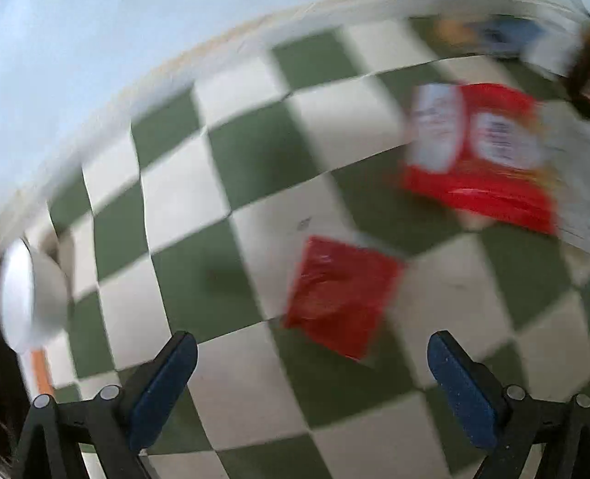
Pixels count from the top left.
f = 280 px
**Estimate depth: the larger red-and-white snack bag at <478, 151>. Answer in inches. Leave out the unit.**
7.0

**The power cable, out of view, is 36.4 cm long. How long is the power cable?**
36.4 cm

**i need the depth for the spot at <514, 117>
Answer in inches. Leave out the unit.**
7.1

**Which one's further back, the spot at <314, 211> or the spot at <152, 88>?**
spot at <152, 88>

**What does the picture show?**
A gripper's two fingers reach over a checkered surface holding a small red packet, a bigger red-and-white packet and some blurry items at the edges.

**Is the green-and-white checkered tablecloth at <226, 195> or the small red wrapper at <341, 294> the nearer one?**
small red wrapper

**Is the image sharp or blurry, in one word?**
Blurry

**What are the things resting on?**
They are on a green-and-white checkered surface.

